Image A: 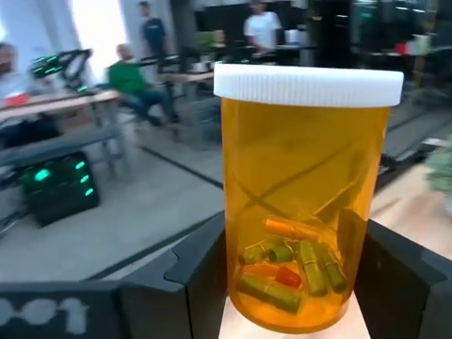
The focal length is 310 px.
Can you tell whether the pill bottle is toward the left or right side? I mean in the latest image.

Right

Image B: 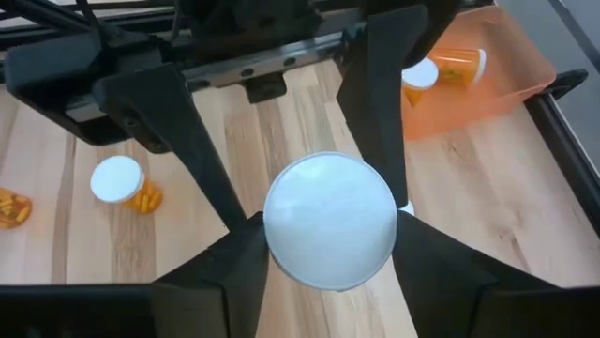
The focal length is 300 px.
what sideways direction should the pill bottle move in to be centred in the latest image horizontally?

Right

